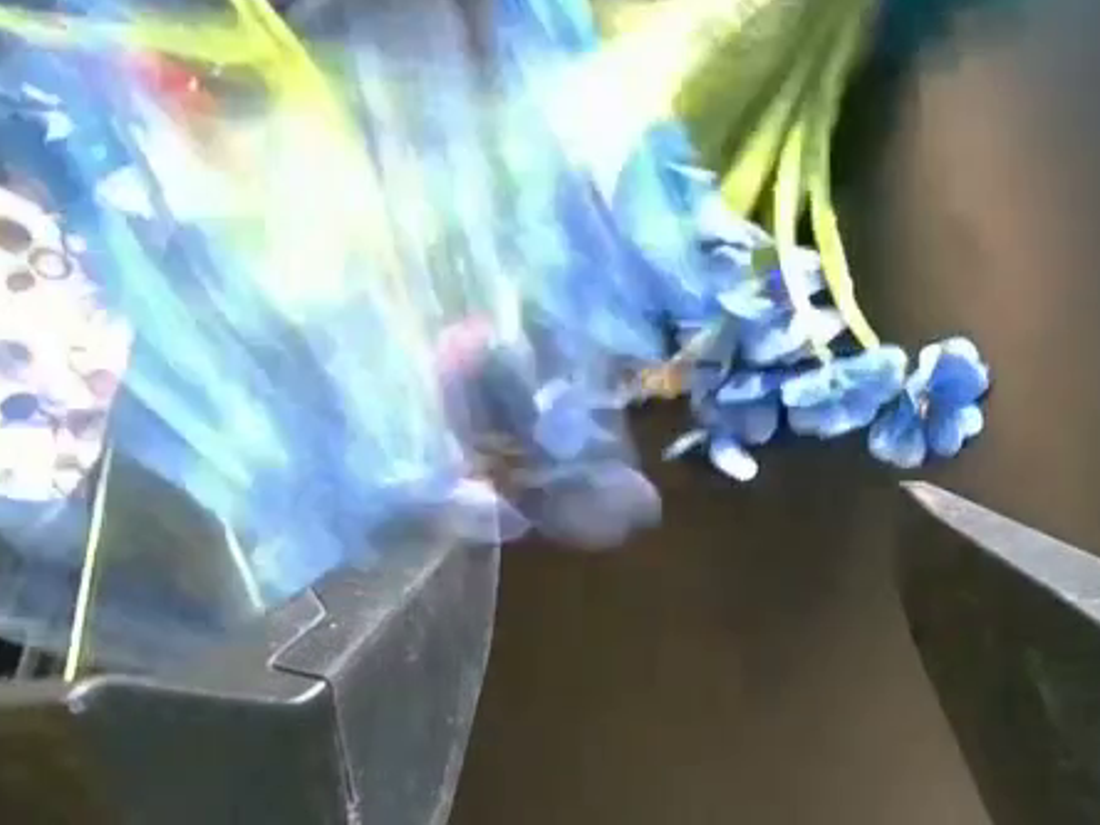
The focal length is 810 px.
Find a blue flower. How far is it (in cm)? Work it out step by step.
Pixel: (932, 417)
Edge pixels: (901, 467), (976, 350)
Size in the image = √((976 − 901)² + (467 − 350)²) = 139 px
Actual size ≈ 3.8 cm
Distance from the camera = focal length × actual size / size in the image = 810 × 3.8 / 139 = 22.1 cm
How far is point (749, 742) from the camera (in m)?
0.224
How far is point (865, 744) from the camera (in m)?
0.206
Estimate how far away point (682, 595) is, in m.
0.252
